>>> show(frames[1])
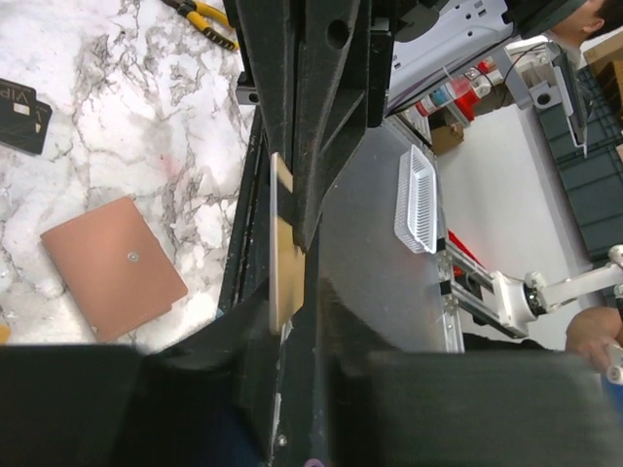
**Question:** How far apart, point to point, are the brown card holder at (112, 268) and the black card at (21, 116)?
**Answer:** 16.1 centimetres

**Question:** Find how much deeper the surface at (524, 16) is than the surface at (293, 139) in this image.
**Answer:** 26.1 centimetres

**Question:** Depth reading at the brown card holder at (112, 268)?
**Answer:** 32.2 centimetres

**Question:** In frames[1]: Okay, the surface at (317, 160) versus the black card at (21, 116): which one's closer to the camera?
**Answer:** the surface at (317, 160)

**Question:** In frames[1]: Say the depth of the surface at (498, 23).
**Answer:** 41.8 centimetres

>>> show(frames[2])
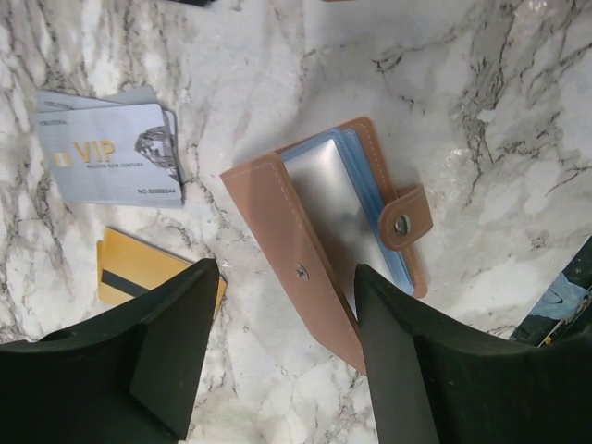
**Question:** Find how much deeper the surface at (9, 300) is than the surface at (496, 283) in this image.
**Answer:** 9.6 centimetres

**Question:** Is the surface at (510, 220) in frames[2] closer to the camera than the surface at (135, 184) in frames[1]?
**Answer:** yes

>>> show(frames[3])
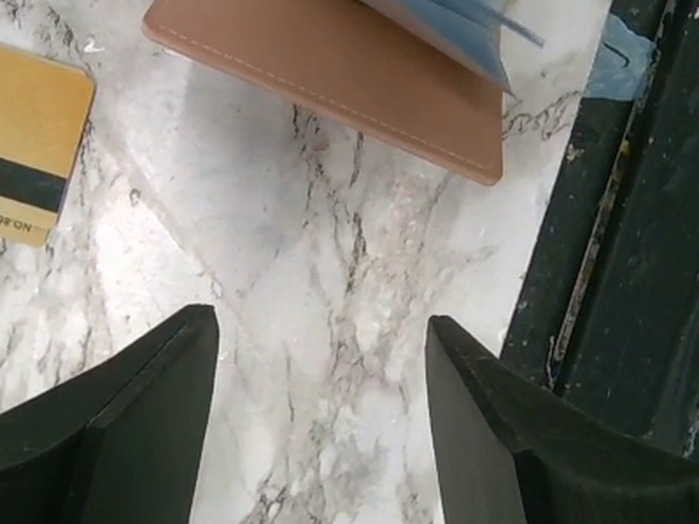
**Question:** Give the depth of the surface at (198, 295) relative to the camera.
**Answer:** 25.2 centimetres

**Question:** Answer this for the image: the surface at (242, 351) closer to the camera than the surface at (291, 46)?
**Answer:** no

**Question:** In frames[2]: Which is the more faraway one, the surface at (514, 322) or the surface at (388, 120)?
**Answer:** the surface at (514, 322)

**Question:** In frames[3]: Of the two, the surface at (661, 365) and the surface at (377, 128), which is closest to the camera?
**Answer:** the surface at (377, 128)

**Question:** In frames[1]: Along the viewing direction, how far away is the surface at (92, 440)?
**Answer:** 2.9 centimetres

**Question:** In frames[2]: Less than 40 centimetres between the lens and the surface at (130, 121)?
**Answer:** yes

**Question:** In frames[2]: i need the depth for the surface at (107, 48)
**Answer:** 18.6 centimetres

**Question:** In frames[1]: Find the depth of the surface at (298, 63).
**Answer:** 14.0 centimetres

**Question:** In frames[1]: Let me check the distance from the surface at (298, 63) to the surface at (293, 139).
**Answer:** 2.7 centimetres

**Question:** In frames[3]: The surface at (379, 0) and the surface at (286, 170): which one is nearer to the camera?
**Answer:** the surface at (379, 0)

